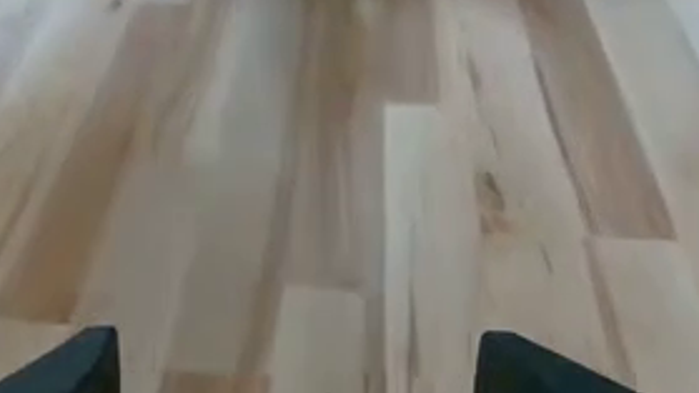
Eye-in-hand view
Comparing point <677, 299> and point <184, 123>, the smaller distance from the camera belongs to point <677, 299>.
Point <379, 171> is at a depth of 16.3 inches.
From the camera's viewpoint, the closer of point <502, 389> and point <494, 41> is point <502, 389>.
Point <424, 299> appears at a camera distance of 13.8 inches.
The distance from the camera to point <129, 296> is 13.4 inches.
